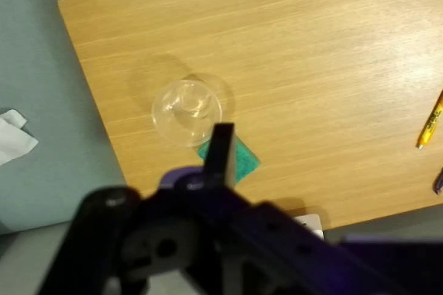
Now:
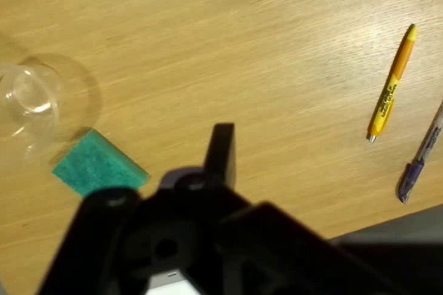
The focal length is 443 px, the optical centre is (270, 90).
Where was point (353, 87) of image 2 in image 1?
[410, 110]
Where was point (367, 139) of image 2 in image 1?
[416, 147]
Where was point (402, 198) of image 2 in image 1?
[437, 191]
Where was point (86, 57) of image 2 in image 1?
[229, 76]
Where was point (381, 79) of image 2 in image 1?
[430, 106]
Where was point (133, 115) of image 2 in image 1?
[254, 119]
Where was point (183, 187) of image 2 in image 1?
on the gripper
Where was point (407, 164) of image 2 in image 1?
[442, 167]
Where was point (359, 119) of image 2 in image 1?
[412, 133]
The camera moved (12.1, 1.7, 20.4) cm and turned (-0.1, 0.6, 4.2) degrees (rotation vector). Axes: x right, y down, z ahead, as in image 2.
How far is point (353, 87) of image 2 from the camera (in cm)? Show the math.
In image 1: (410, 110)
Lens distortion: small
Without the rotation = (410, 110) rotated by (0.1, -0.6, -4.2) degrees = (406, 99)
Shift in x = 406 - 353 = 53 px
Pixels from centre = 406 - 270 = 136 px
Depth = (focal length * move right - pixels from centre * move ahead) / shift = (443 * 12.1 - 136 * 20.4) / 53 = (5360.3 - 2774.4) / 53 = 2585.9 / 53 = 48.8 cm
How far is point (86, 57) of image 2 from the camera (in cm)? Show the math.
In image 1: (229, 76)
Lens distortion: small
Without the rotation = (229, 76) rotated by (0.1, -0.6, -4.2) degrees = (223, 78)
Shift in x = 223 - 86 = 137 px
Pixels from centre = 223 - 270 = -47 px
Depth = (focal length * move right - pixels from centre * move ahead) / shift = (443 * 12.1 - (-47) * 20.4) / 137 = (5360.3 - (-958.8)) / 137 = 6319.1 / 137 = 46.1 cm
